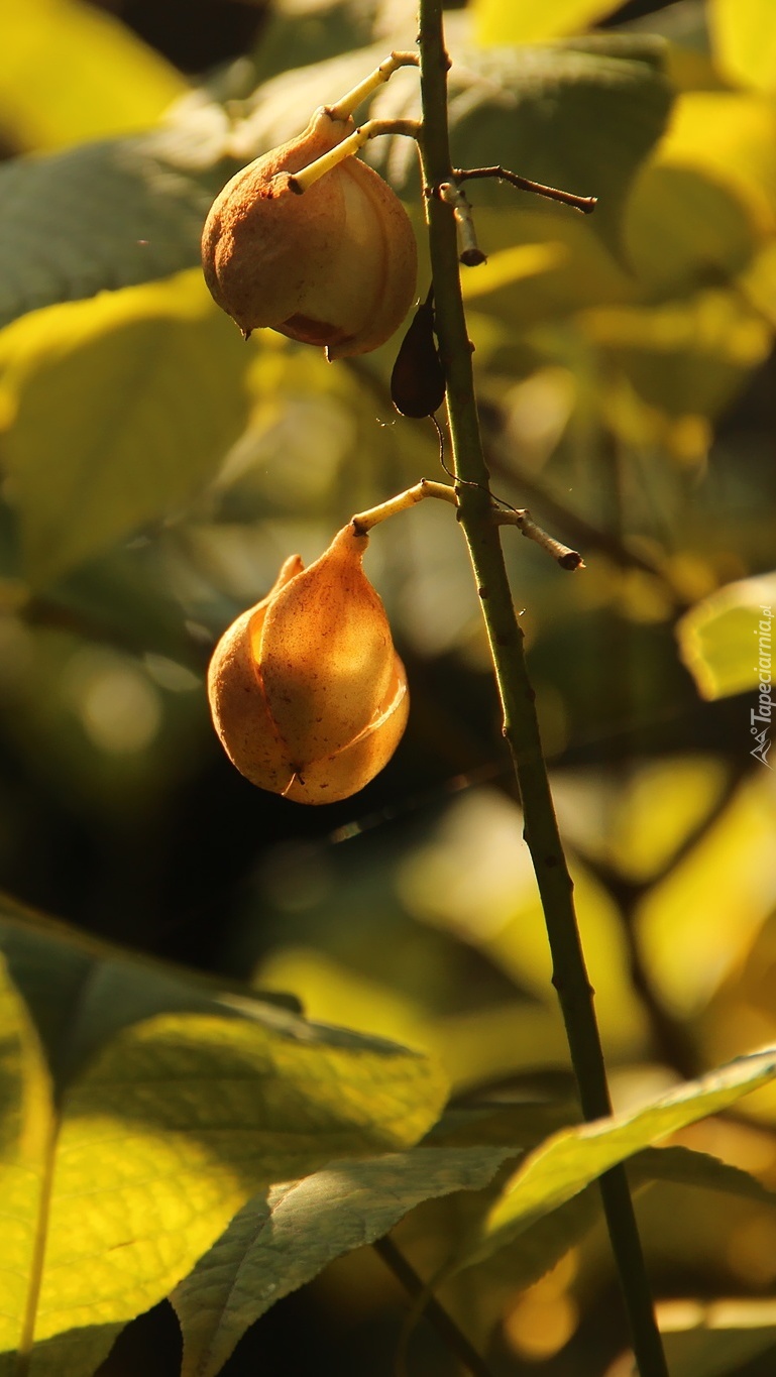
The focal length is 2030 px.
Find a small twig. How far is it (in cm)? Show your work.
Pixel: (530, 186)
Edge pixels: (454, 168), (597, 204)
Apparent size = √((597 − 454)² + (204 − 168)²) = 147 px
Real size ≈ 2.0 cm
Distance from the camera = focal length × real size ÷ apparent size = 2030 × 2.0 ÷ 147 = 27.6 cm
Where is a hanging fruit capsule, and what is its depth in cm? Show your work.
Pixel: (311, 682)
Edge pixels: (297, 800), (341, 531)
Apparent size = √((341 − 297)² + (800 − 531)²) = 273 px
Real size ≈ 4.0 cm
Distance from the camera = focal length × real size ÷ apparent size = 2030 × 4.0 ÷ 273 = 29.7 cm
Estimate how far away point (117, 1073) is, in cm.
37.4
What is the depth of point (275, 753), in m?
0.30
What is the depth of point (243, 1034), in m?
0.38
